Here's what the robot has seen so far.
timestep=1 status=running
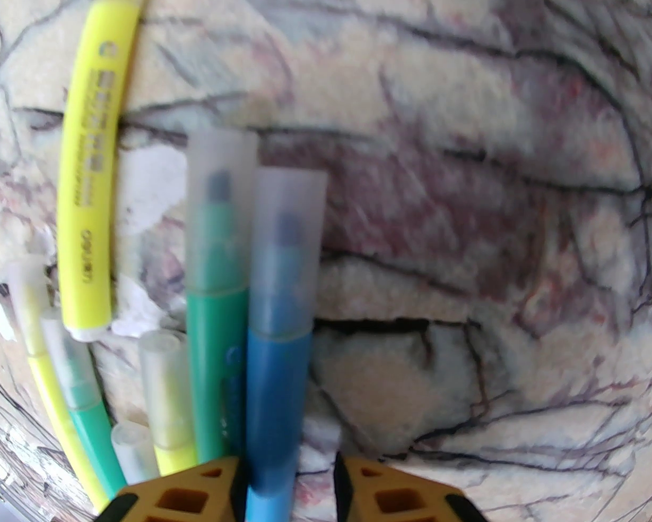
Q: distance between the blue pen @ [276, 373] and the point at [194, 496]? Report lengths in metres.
Approximately 0.035 metres.
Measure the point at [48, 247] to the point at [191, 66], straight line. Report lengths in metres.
Approximately 0.077 metres.
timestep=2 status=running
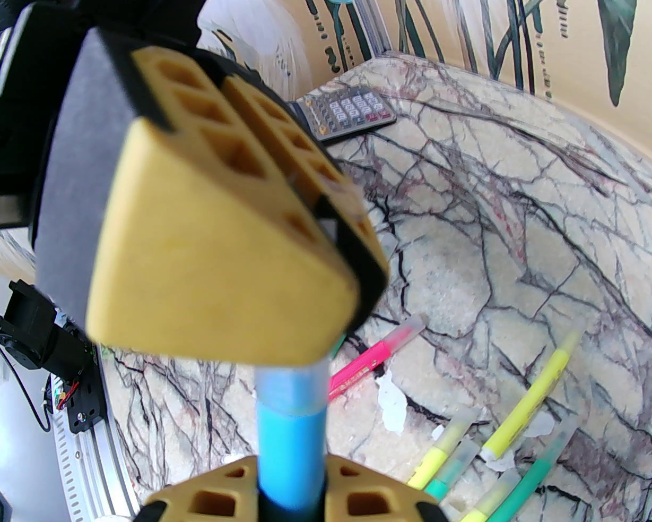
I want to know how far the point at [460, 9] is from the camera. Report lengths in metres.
Approximately 0.437 metres.
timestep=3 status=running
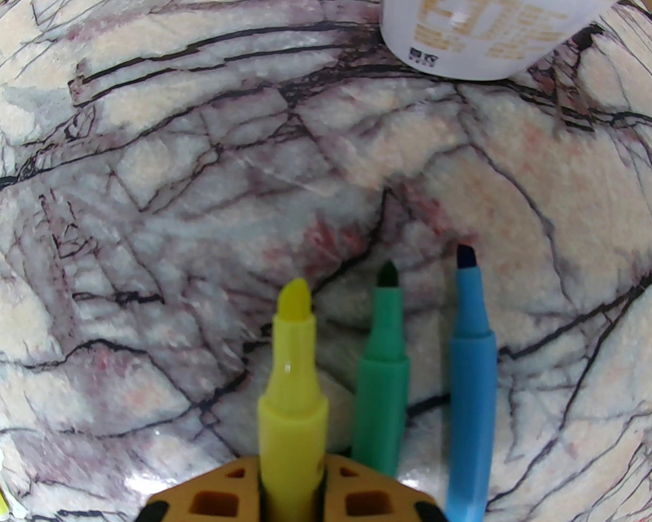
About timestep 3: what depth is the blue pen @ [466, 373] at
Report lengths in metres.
Approximately 0.091 metres.
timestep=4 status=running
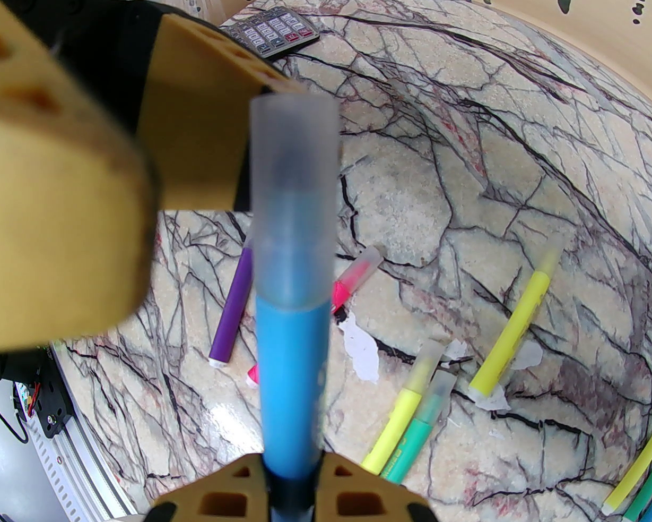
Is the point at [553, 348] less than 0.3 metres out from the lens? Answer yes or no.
Yes.
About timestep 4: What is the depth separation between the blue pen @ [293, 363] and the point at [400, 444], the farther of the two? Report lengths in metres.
Approximately 0.139 metres.
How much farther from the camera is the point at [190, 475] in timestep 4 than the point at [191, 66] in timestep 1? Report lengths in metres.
0.160 metres.
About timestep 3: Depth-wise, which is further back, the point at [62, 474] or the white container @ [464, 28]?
The point at [62, 474].
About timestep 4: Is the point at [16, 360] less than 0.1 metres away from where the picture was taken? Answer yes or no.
No.
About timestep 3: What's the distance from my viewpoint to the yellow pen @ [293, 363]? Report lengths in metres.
Approximately 0.073 metres.
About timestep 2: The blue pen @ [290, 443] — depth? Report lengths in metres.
Approximately 0.063 metres.
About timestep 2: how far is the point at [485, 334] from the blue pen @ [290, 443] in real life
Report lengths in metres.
Approximately 0.239 metres.
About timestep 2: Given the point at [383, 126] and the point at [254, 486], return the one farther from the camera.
The point at [383, 126].
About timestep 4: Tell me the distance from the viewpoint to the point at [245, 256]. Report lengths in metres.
Approximately 0.279 metres.
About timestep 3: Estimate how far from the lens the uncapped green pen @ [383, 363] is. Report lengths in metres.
Approximately 0.091 metres.
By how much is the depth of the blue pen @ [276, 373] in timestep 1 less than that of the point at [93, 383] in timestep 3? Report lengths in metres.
0.024 metres.
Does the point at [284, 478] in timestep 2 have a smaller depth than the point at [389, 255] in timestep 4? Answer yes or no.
Yes.
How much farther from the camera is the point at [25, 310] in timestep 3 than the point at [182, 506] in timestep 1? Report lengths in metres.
0.038 metres.
